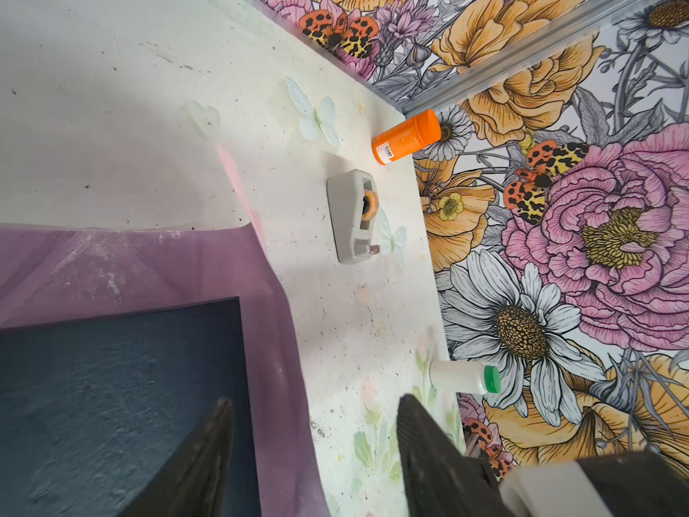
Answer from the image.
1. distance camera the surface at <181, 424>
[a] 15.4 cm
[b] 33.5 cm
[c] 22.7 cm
a
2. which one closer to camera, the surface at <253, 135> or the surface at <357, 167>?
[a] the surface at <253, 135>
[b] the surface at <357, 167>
a
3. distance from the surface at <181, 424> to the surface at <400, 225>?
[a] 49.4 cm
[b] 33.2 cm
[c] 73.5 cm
a
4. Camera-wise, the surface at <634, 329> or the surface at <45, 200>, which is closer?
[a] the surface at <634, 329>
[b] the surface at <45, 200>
b
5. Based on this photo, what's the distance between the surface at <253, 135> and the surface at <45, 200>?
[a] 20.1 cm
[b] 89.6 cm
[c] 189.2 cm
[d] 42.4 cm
a
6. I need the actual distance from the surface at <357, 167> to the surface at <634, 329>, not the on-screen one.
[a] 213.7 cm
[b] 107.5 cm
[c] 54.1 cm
c
